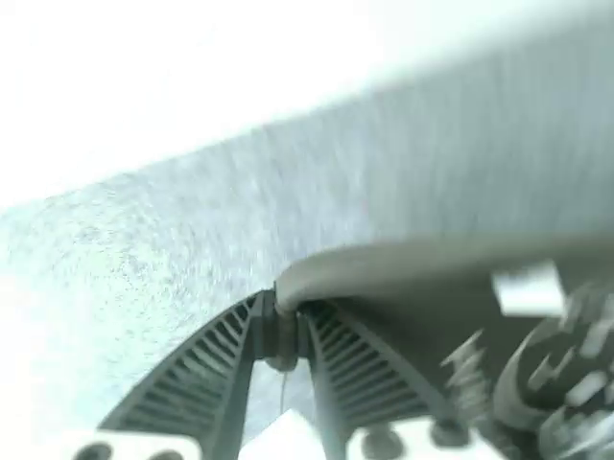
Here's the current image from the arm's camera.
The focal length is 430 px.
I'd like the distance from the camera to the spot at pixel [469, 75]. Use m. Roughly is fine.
0.35m or so.
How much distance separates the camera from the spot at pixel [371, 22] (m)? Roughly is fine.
I'd say 0.35m.
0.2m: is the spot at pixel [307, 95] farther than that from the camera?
yes
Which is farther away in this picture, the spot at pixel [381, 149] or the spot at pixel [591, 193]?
The spot at pixel [381, 149] sits farther back.
